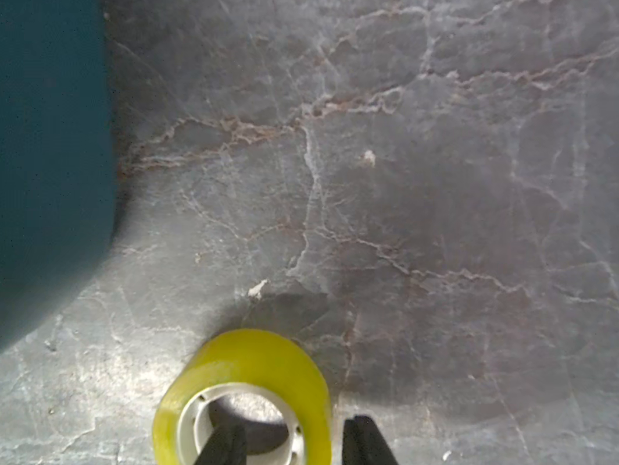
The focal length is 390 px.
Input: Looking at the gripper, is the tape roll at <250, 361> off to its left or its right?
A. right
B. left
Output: B
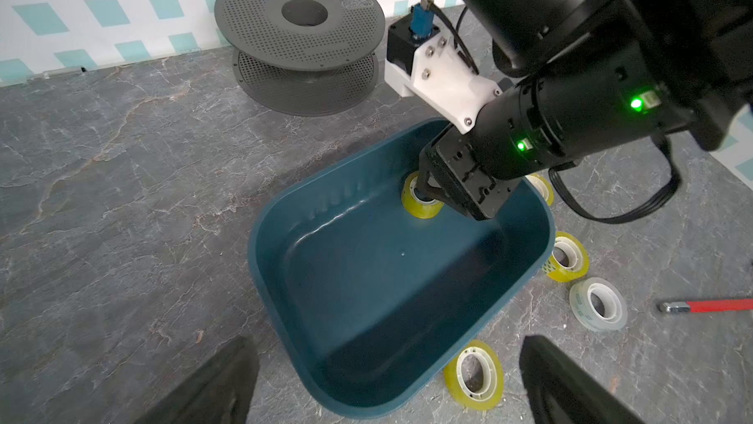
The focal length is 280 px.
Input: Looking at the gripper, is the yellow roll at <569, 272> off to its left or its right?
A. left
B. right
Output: B
